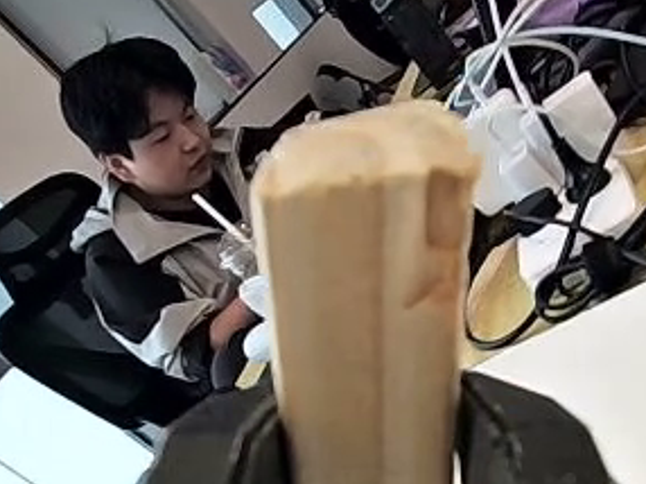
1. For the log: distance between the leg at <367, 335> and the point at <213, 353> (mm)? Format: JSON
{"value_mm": 1088}
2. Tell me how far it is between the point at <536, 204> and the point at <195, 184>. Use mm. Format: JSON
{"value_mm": 825}
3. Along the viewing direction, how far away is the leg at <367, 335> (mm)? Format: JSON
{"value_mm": 81}
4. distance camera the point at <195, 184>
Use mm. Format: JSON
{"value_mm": 1241}
